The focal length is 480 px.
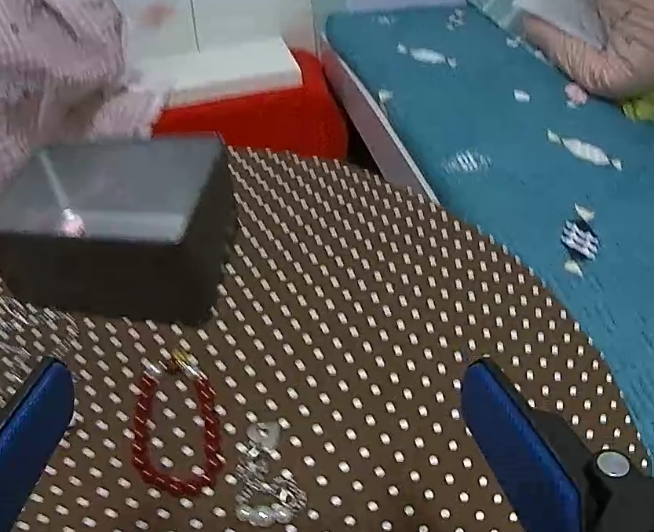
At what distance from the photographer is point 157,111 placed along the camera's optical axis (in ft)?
3.824

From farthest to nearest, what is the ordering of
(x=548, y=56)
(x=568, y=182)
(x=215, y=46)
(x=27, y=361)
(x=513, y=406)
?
(x=215, y=46), (x=548, y=56), (x=568, y=182), (x=27, y=361), (x=513, y=406)

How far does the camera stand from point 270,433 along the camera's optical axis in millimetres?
225

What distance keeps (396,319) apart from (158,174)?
0.158 meters

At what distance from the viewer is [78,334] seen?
265mm

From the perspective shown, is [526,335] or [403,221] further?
[403,221]

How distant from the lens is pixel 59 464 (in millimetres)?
206

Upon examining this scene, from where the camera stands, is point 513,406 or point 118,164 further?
point 118,164

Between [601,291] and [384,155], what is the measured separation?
0.579 metres

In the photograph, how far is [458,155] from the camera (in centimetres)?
86.9

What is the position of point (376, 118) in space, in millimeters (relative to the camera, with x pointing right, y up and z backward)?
(115, 326, -1046)

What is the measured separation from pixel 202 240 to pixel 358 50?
1122mm

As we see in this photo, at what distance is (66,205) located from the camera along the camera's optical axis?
0.243 m

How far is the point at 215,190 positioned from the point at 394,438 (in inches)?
6.55

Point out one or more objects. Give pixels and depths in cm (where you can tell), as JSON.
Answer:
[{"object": "dark box", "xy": [118, 226], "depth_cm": 22.9}, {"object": "red bead bracelet", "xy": [177, 434]}]

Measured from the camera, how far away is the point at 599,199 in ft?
2.565

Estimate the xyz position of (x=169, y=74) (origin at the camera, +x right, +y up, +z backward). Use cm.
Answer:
(-44.3, 54.8, -126.2)

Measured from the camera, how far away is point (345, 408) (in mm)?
235
